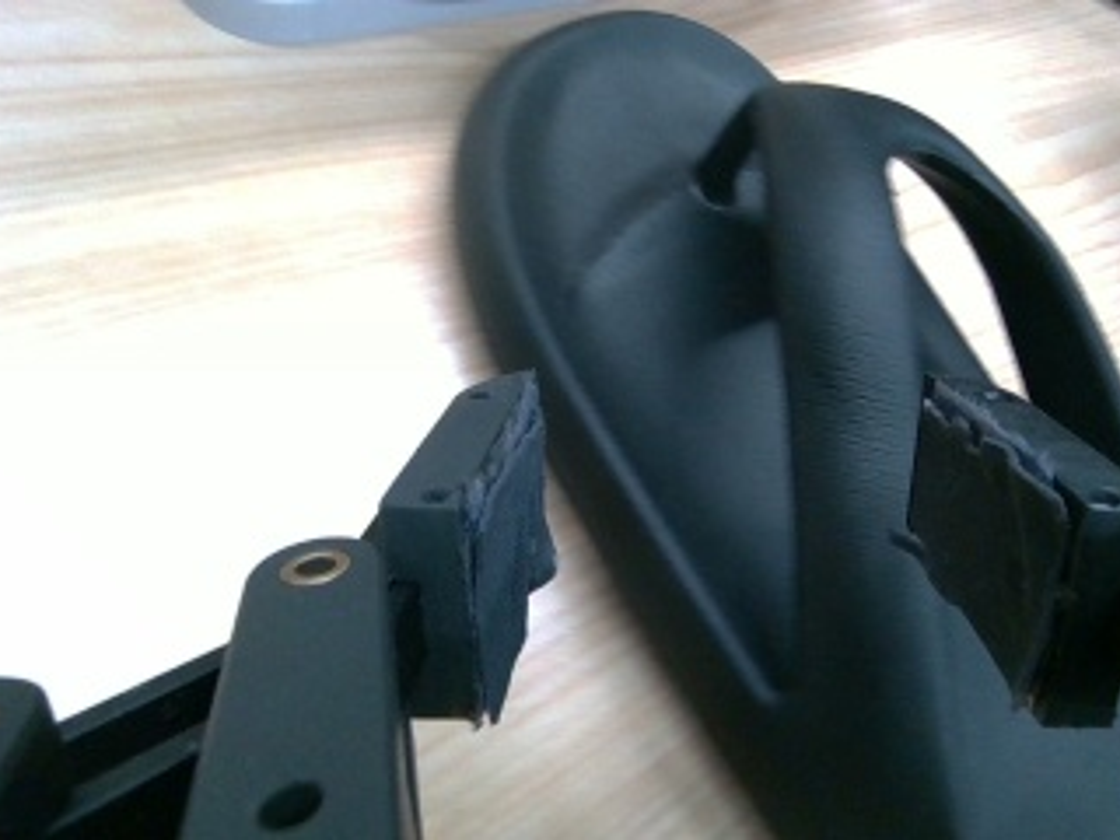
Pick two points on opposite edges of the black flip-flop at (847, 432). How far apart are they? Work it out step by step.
True size ≈ 11.5 cm
Opposite edges: (602, 555), (1087, 312)
Size in the image = sqrt((1087 - 602)^2 + (555 - 312)^2) = 542 px
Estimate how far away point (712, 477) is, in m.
0.16
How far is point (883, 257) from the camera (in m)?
0.14
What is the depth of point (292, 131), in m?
0.17
